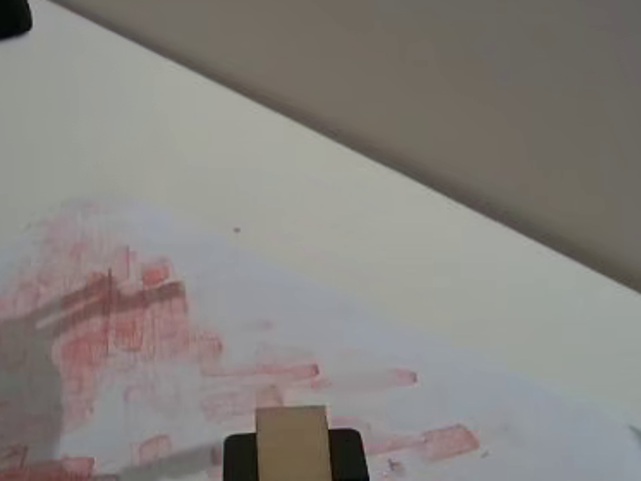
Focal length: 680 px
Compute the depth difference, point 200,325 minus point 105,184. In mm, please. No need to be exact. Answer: about -70mm
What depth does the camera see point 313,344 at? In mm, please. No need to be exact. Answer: about 282mm
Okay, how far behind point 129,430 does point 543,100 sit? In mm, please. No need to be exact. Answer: about 42mm
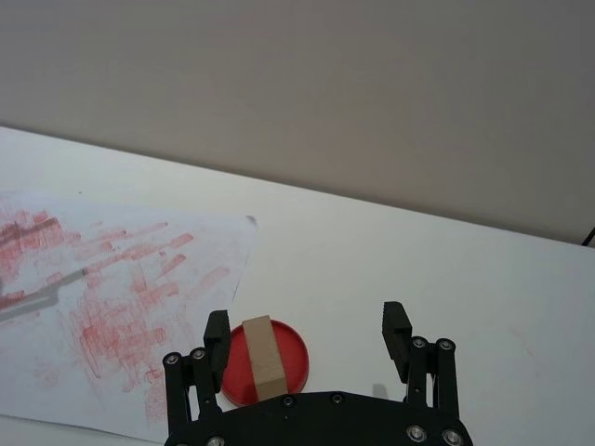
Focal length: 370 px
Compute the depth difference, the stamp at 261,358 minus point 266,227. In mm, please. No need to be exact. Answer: about -142mm
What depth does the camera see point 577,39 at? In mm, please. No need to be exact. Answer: about 249mm
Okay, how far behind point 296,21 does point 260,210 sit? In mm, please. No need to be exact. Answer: about 84mm
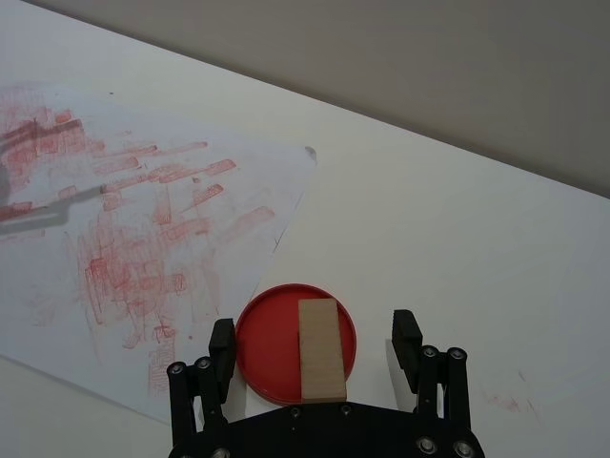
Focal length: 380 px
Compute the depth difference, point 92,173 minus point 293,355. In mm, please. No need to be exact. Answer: about 72mm
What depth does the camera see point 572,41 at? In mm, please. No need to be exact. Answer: about 224mm
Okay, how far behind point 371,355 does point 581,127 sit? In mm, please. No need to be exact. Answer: about 50mm
